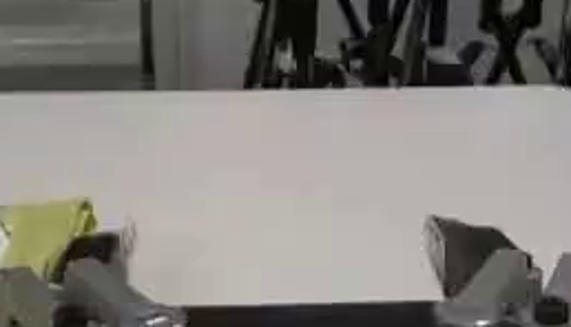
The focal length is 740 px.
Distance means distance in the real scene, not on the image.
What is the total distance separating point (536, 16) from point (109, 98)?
41.27 inches

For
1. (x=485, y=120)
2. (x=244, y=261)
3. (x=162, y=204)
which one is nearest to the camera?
(x=244, y=261)

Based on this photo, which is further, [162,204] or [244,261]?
[162,204]

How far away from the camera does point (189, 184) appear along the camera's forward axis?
1.728ft

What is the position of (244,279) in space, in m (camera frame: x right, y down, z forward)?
(-0.023, 0.063, 0.413)

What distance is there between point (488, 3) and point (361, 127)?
876mm

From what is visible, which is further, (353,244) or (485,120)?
(485,120)

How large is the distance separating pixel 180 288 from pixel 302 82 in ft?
2.773

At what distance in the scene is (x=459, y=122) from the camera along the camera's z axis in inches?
25.51

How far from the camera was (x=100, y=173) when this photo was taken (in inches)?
21.34

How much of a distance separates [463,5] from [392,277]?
1.215m

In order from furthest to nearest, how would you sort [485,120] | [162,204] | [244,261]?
[485,120] > [162,204] > [244,261]

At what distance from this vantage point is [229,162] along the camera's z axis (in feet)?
1.840

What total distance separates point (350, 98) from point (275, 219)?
10.21 inches

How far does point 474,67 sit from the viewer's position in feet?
4.739

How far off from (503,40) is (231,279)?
3.716 feet

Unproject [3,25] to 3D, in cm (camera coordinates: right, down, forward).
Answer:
(-48.2, -23.5, 122.3)

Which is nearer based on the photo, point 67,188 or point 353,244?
point 353,244

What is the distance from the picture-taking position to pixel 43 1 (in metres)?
1.410

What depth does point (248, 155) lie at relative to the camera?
575mm

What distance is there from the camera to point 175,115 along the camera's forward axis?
65.7cm

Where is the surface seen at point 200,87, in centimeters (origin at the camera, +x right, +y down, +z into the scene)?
(-20.6, -18.5, 176.0)

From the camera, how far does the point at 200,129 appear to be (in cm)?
62.7
